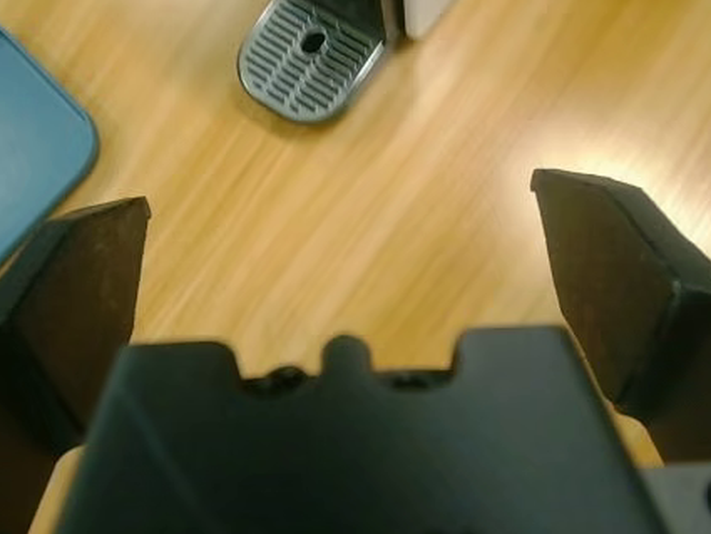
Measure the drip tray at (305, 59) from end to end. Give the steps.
True size ≈ 8.4 cm
Opposite edges: (249, 34), (357, 91)
Size in the image = √((357 − 249)² + (91 − 34)²) = 122 px
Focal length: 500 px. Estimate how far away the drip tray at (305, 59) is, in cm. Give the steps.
Depth = focal length × true size ÷ size in the image = 500 × 8.4 ÷ 122 = 34.4 cm
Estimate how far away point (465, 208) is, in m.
0.319
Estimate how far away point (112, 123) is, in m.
0.368
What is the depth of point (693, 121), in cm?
30.6
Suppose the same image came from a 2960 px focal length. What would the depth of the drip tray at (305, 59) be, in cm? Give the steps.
Depth = focal length × true size ÷ size in the image = 2960 × 8.4 ÷ 122 = 203.8 cm
